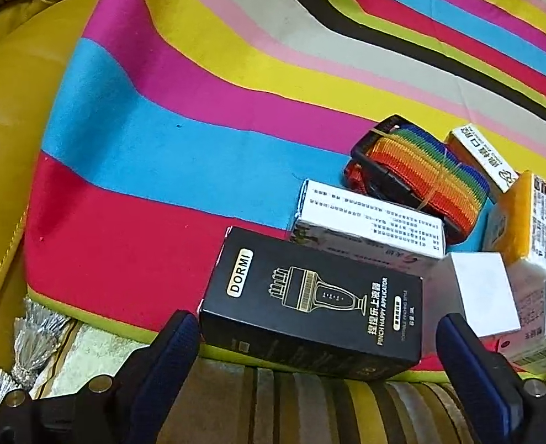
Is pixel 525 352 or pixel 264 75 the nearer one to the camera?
pixel 525 352

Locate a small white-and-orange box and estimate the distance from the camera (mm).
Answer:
(482, 154), 217 mm

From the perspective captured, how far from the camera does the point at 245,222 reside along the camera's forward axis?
17.9cm

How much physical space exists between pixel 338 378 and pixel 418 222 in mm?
82

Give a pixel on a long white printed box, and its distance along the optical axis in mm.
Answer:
[371, 226], 148 mm

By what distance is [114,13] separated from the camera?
15.6cm

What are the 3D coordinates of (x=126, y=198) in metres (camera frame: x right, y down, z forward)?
(-0.080, -0.012, 0.173)

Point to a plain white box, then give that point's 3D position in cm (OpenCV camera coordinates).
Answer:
[480, 292], at (8.7, 3.1, 12.3)

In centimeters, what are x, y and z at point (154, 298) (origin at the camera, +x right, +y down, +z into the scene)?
(-5.6, 3.6, 15.2)

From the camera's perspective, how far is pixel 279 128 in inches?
8.55

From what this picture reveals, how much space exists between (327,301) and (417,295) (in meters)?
0.038

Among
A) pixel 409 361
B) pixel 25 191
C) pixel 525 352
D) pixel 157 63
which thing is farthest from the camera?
pixel 157 63

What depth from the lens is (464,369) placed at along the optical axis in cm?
7.9

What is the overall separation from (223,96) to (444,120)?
0.185m

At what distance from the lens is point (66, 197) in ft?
0.521

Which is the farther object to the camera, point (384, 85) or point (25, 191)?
point (384, 85)

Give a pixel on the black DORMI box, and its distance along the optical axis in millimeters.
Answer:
(317, 310), 117 millimeters

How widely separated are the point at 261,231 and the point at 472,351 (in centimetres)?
12.1

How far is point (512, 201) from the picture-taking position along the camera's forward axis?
0.164 metres

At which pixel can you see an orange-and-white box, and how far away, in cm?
[524, 220], 14.4 cm

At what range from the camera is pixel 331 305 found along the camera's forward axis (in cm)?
11.9

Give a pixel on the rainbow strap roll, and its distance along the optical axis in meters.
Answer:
[422, 171], 0.171 meters

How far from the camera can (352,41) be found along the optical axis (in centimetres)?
29.9
